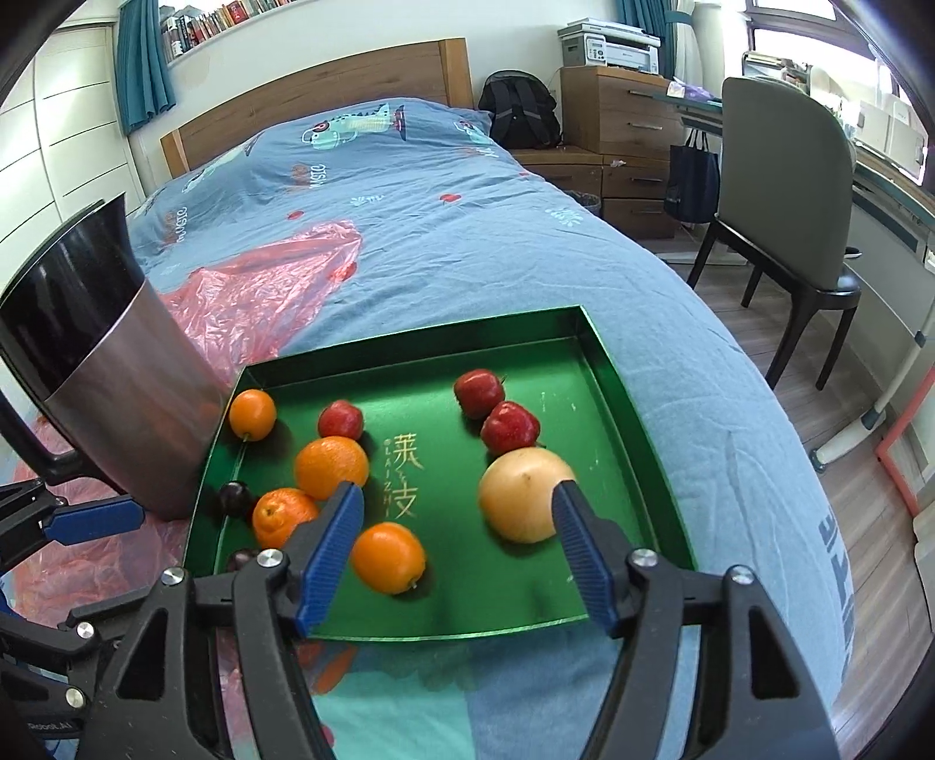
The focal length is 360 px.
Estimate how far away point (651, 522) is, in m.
0.177
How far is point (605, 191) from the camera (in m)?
1.310
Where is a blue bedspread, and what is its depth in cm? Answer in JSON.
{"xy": [462, 233], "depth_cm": 47.1}
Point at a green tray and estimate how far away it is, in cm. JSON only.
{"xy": [482, 584], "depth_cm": 17.4}
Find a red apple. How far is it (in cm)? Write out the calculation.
Location: (511, 425)
Endpoints: (495, 454), (525, 409)
Apparent size = sqrt((525 - 495)^2 + (454 - 409)^2) = 54 px
Real size ≈ 3.3 cm
Distance from the camera = focal length * real size / apparent size = 360 * 3.3 / 54 = 22.0 cm
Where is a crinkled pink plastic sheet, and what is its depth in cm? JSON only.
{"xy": [241, 310], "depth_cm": 39.1}
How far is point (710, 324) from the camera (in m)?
0.302
